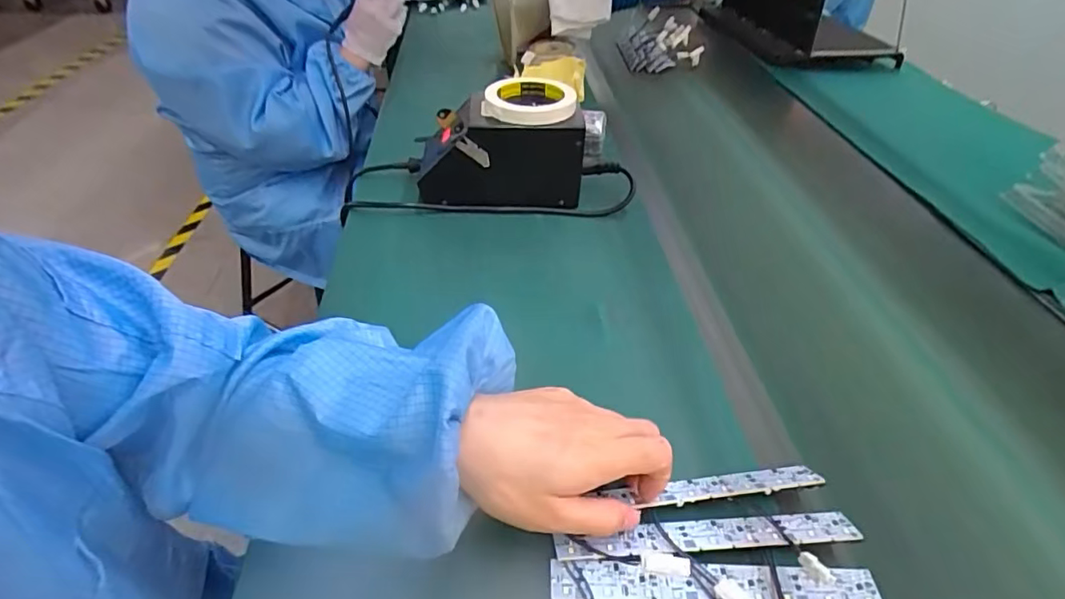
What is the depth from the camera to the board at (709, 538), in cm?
34.6
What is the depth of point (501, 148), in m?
0.590
